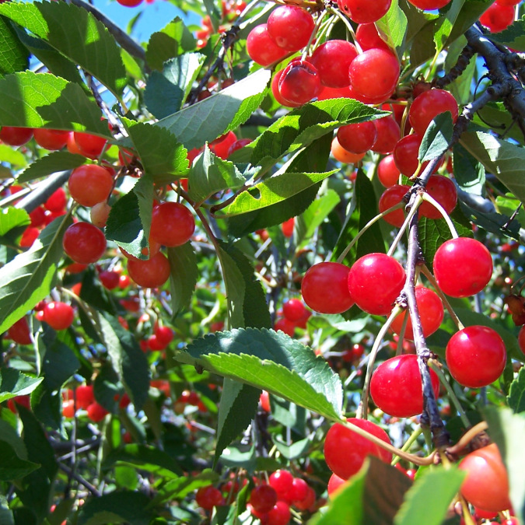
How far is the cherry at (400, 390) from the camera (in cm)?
24.2
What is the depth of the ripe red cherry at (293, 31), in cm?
35.2
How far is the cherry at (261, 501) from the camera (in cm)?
59.5
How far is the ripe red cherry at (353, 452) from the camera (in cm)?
24.1
